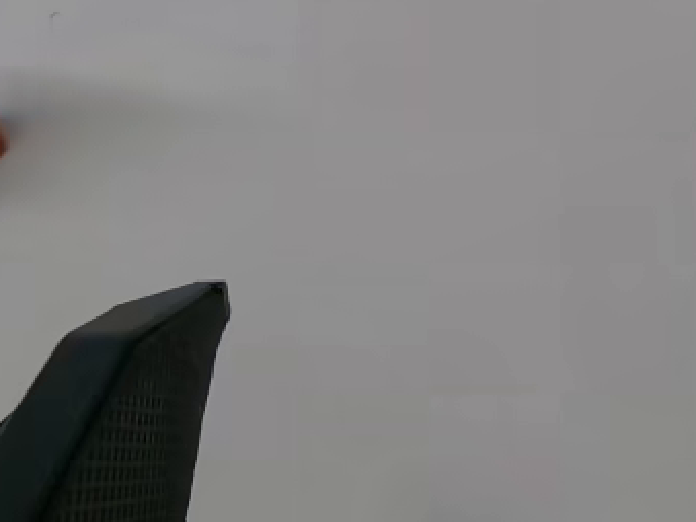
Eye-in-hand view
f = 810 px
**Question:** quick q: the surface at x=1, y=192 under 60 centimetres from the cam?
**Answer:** Yes.

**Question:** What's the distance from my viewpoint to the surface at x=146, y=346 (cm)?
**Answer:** It's about 7.8 centimetres away.

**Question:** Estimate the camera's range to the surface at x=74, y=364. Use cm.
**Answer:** Roughly 7.4 centimetres from the viewpoint.

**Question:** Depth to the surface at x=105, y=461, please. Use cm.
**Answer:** It's 6.8 centimetres away.

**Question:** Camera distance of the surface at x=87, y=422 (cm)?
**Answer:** Roughly 6.7 centimetres from the viewpoint.

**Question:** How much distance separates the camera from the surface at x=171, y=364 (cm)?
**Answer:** About 8.4 centimetres.

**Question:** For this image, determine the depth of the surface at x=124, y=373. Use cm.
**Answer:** About 7.3 centimetres.

